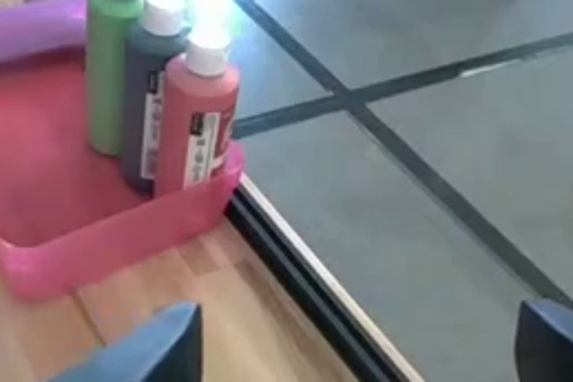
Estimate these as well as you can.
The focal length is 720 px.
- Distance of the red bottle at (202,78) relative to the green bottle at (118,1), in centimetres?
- It comes to 9 cm.
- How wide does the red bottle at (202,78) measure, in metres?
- Probably around 0.05 m.
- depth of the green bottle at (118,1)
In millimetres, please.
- The camera is 490 mm from the green bottle at (118,1).
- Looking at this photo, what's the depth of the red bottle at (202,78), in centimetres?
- 47 cm or so.
